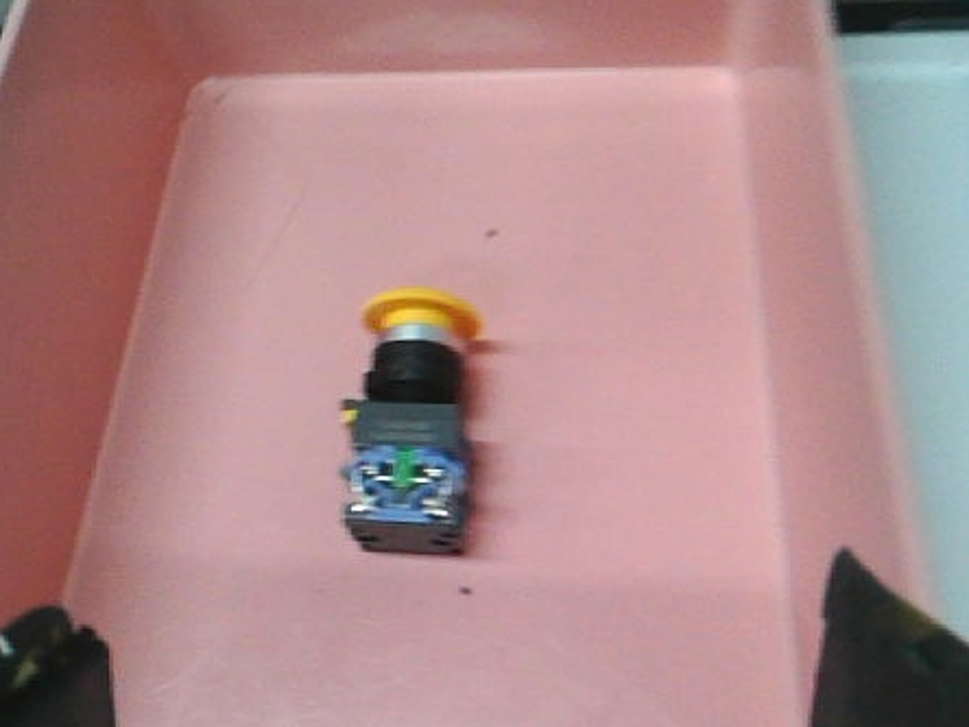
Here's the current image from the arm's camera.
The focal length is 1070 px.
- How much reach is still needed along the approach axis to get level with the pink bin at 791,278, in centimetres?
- 21 centimetres
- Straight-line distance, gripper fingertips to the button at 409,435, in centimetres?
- 20 centimetres
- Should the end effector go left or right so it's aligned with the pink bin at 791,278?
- right
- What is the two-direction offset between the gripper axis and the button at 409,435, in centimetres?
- 1 centimetre left, 6 centimetres down
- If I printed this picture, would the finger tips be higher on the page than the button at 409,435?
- no
